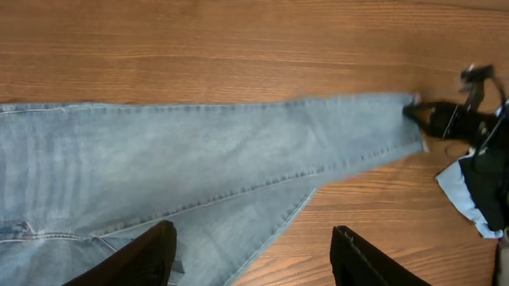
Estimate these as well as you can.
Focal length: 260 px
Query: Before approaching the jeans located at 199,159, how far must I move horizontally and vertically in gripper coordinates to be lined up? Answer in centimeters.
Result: Left 10 centimeters and down 16 centimeters
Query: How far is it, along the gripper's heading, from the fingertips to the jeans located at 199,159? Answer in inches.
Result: 13 inches
